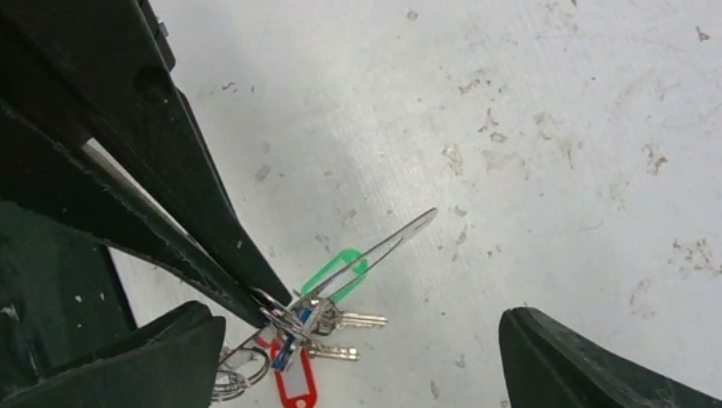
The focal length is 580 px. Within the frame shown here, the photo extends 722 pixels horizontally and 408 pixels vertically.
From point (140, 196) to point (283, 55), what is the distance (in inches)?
10.60

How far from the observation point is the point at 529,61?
0.389 m

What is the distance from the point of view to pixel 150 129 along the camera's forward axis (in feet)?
0.423

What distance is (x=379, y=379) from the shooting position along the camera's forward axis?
35.5 centimetres

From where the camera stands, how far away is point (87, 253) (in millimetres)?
366

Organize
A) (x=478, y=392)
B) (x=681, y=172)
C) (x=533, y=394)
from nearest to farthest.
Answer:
(x=533, y=394) → (x=478, y=392) → (x=681, y=172)

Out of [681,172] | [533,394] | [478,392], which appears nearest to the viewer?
[533,394]

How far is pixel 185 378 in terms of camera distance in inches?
4.85

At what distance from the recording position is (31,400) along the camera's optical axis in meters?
0.082

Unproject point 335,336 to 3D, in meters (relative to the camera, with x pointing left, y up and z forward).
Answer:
(0.016, -0.084, 0.360)

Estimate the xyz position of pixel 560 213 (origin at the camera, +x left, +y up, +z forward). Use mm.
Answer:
(-130, -6, 373)

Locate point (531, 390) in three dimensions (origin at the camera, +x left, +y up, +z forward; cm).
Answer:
(-3.7, -4.0, 12.2)

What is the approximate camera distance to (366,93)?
0.385m

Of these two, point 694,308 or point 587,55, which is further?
point 587,55

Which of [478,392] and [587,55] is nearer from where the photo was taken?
[478,392]

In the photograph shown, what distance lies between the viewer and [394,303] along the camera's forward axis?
0.362 meters

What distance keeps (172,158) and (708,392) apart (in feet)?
1.212

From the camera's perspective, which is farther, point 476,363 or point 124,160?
point 476,363

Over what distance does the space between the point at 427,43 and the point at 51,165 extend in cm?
30.9

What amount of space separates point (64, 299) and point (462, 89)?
288 millimetres

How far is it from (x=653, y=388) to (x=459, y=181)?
29.5 centimetres

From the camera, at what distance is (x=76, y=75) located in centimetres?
11.3
